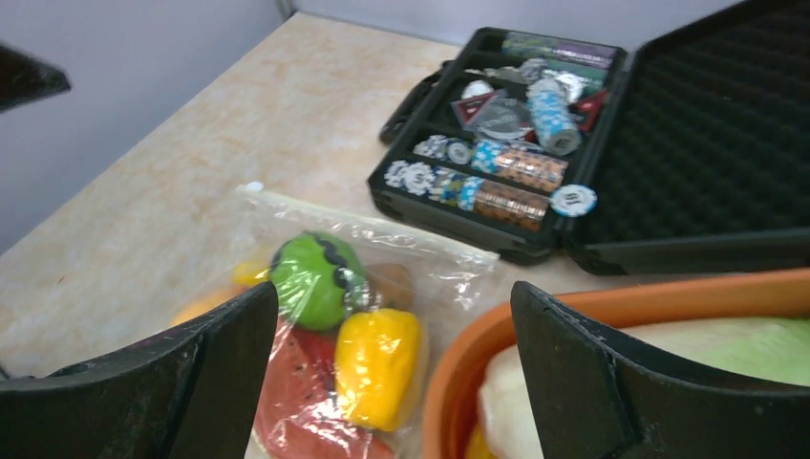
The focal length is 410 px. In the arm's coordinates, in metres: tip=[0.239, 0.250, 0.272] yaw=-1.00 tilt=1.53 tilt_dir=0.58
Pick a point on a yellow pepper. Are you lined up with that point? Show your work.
Yellow pepper: at (380, 353)
Where the gripper would land if lowered straight down: (441, 438)
Gap right in the picture ≈ -0.038 m
Gap up in the picture ≈ 0.043 m
Picture right, in the arm's axes = (cos(yaw), sin(yaw)) = (cos(-1.00), sin(-1.00)) = (0.540, -0.841)
Picture up, in the arm's axes = (-sin(yaw), cos(yaw)) = (0.841, 0.540)
Move = gap right * picture right + gap up * picture up = -0.038 * (0.540, -0.841) + 0.043 * (0.841, 0.540) = (0.016, 0.055) m
New position = tip + move = (0.239, 0.250) + (0.016, 0.055) = (0.255, 0.305) m
Length of the move = sqrt(0.016^2 + 0.055^2) = 0.057 m
Lined up (within 0.02 m)? 0.057 >= 0.02, so no
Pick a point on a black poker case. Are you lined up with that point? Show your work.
Black poker case: at (690, 158)
Where the gripper would land if lowered straight down: (441, 438)
Gap right in the picture ≈ 0.243 m
Gap up in the picture ≈ 0.206 m
Picture right, in the arm's axes = (cos(yaw), sin(yaw)) = (cos(-1.00), sin(-1.00)) = (0.540, -0.841)
Picture up, in the arm's axes = (-sin(yaw), cos(yaw)) = (0.841, 0.540)
Move = gap right * picture right + gap up * picture up = 0.243 * (0.540, -0.841) + 0.206 * (0.841, 0.540) = (0.304, -0.093) m
New position = tip + move = (0.239, 0.250) + (0.304, -0.093) = (0.543, 0.157) m
Length of the move = sqrt(0.304^2 + (-0.093)^2) = 0.318 m
Lined up (within 0.02 m)? 0.318 >= 0.02, so no
